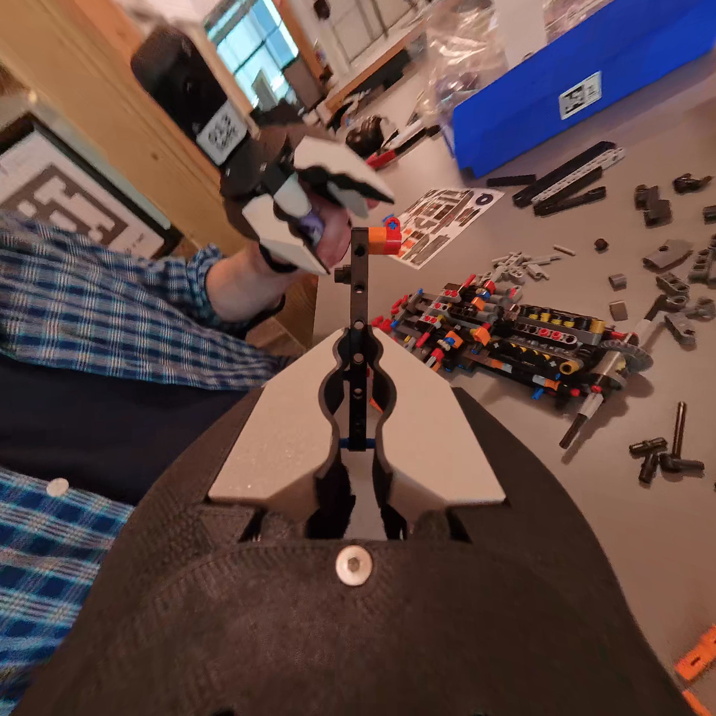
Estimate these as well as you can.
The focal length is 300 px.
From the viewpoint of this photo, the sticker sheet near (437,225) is 43.2 cm away.
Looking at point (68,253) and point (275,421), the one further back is point (68,253).
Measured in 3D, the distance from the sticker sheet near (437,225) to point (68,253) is 43.8 cm.
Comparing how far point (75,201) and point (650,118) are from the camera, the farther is point (75,201).
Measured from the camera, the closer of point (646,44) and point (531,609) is point (531,609).
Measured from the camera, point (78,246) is 33.6 cm away.
